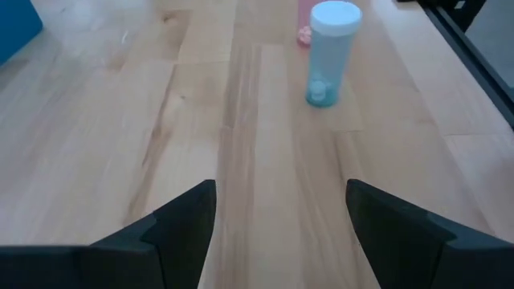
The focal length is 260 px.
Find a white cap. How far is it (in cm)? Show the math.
Position in the image: (336, 15)
Edges: (310, 18), (361, 18)
Apparent size = 361 - 310 = 51 px
Real size ≈ 2.6 cm
Distance from the camera = focal length · real size / apparent size = 260 · 2.6 / 51 = 13.3 cm
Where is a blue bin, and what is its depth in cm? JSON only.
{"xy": [20, 20], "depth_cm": 24.5}
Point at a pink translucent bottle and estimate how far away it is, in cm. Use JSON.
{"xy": [303, 14], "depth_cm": 25.8}
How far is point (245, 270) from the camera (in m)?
0.121
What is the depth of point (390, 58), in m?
0.210
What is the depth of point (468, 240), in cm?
5.8
